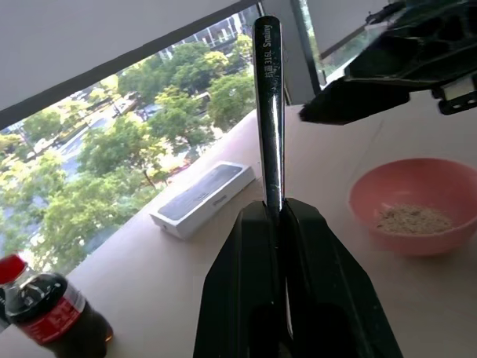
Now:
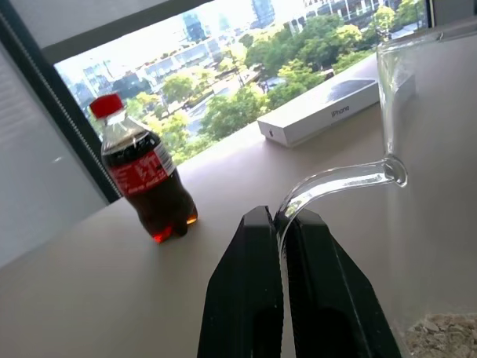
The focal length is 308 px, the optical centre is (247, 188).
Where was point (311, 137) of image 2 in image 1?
[200, 225]
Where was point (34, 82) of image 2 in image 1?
out of view
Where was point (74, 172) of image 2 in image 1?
out of view
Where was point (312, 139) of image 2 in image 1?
[201, 227]
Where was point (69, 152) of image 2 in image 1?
out of view
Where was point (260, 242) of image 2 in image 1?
on the gripper
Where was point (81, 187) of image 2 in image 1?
out of view
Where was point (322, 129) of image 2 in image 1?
[208, 215]
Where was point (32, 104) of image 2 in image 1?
out of view
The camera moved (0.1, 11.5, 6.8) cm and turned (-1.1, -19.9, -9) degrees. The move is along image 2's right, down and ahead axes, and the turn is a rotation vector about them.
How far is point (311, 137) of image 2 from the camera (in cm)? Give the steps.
In image 1: (200, 225)
Lens distortion: small
Corrected for the turn = (200, 225) rotated by (1.1, 19.9, 9) degrees = (303, 220)
Shift in y = 220 − 137 = 83 px
Pixels from centre = 220 − 188 = 32 px
Depth = (focal length × move down − pixels from centre × move ahead) / shift = (308 × 11.5 − 32 × 6.8) / 83 = (3542 − 217.6) / 83 = 3324.4 / 83 = 40.1 cm
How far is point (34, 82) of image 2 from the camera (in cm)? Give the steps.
In image 1: out of view, so can't triangulate
Estimated depth ≈ 58.6 cm
